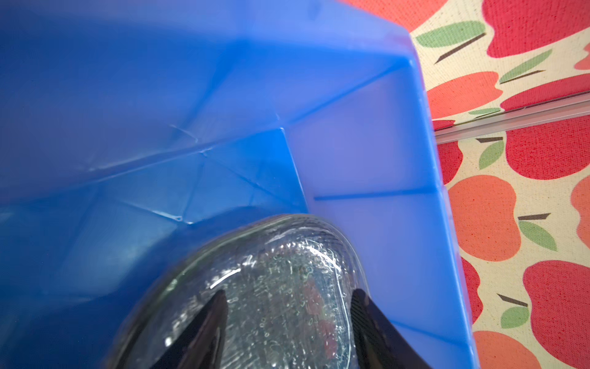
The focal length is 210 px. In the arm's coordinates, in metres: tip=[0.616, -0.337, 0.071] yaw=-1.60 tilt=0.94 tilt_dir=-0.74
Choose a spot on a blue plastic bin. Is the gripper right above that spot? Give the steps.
Blue plastic bin: pixel (199, 117)
Spot straight below the gripper: (256, 287)
Gap right in the picture ≈ -0.046 m
Gap up in the picture ≈ 0.068 m
Picture right, in the arm's axes = (cos(yaw), sin(yaw)) = (cos(-1.60), sin(-1.60)) = (-0.029, -1.000)
Picture up, in the arm's axes = (-sin(yaw), cos(yaw)) = (1.000, -0.029)
Move = gap right · picture right + gap up · picture up = -0.046 · (-0.029, -1.000) + 0.068 · (1.000, -0.029) = (0.069, 0.044) m
Goal = tip + move = (0.616, -0.337) + (0.069, 0.044) = (0.685, -0.293) m
Length of the move = √(0.069² + 0.044²) = 0.082 m
Lined up (within 0.02 m)? 0.082 ≥ 0.02, so no
